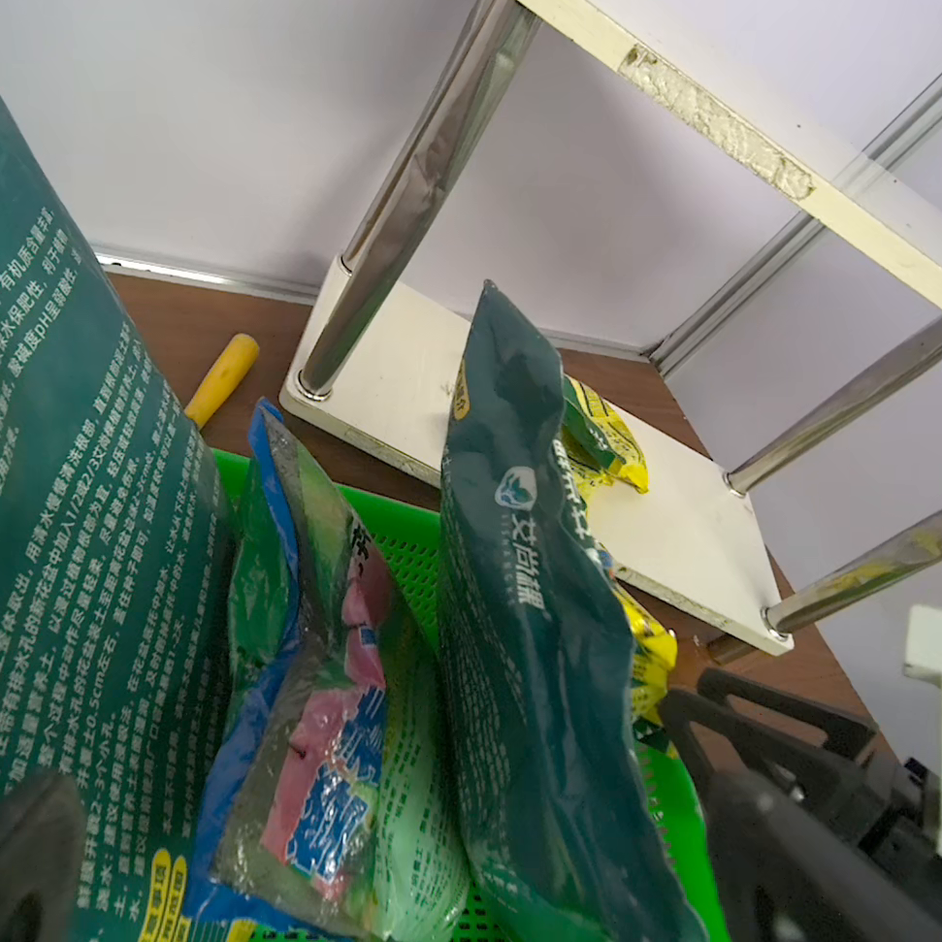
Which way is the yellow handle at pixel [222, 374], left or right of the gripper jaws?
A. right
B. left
B
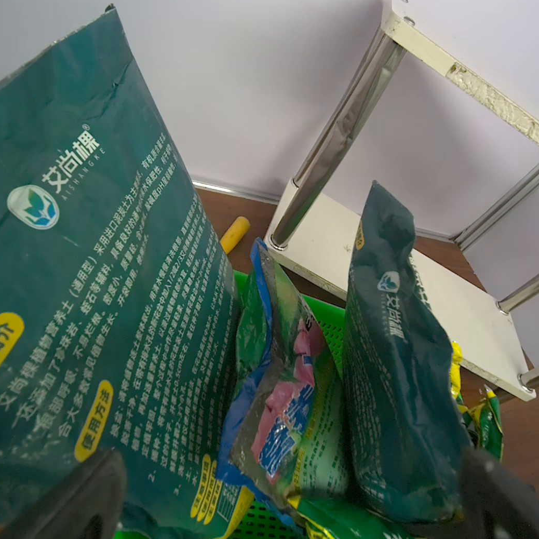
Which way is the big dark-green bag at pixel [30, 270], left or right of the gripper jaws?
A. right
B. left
B
